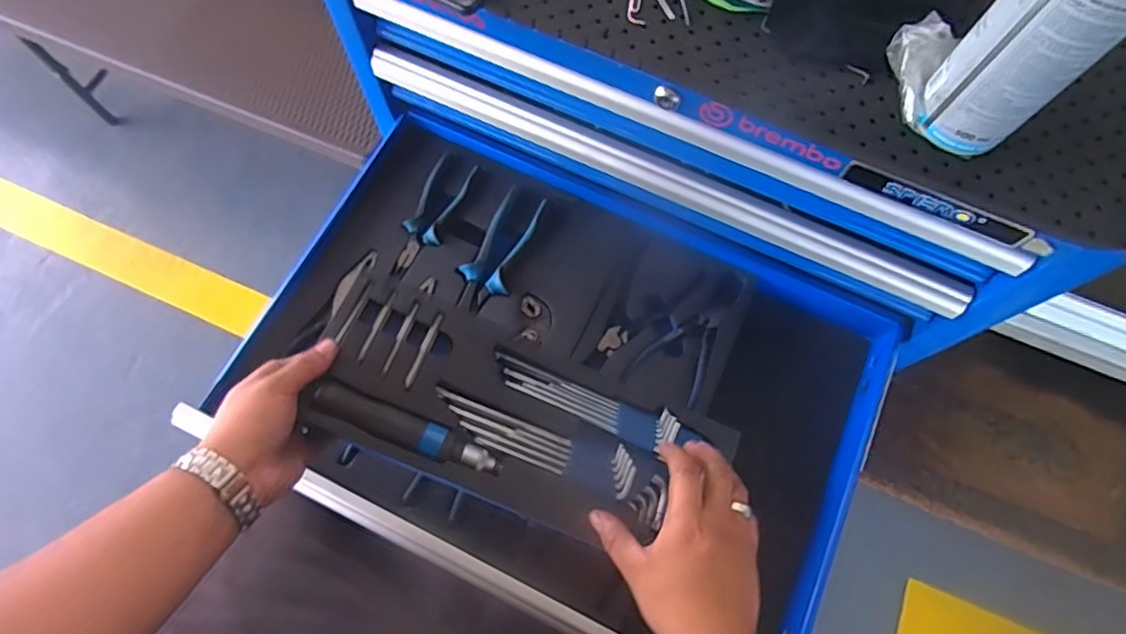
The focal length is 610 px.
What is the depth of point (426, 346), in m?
0.529
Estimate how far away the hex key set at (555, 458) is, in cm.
54.2
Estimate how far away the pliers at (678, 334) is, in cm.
62.4
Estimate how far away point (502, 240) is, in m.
0.649
